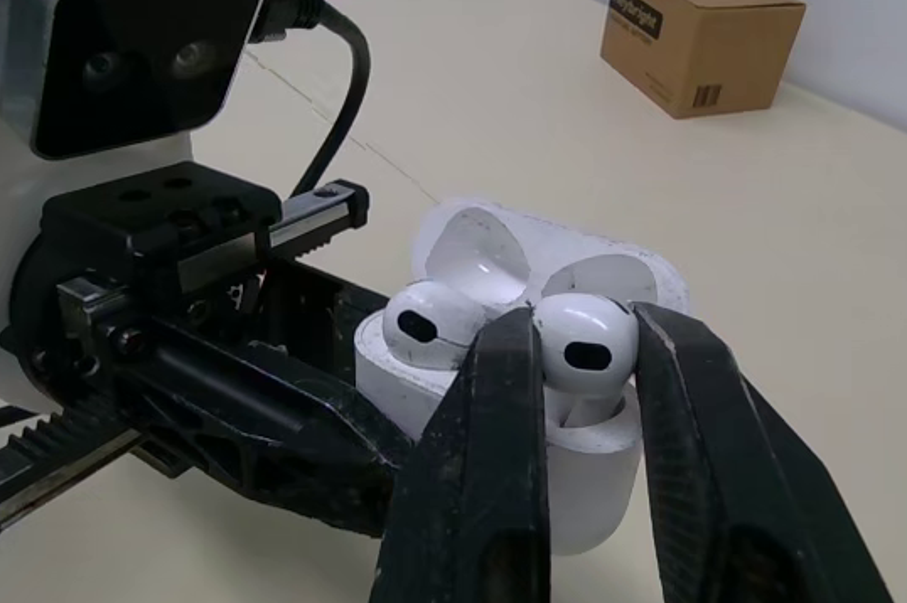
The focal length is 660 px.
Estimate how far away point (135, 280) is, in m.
0.121
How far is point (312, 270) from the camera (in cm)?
15.2
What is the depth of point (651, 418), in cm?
8.3
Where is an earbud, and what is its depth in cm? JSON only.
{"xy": [432, 320], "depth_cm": 10.3}
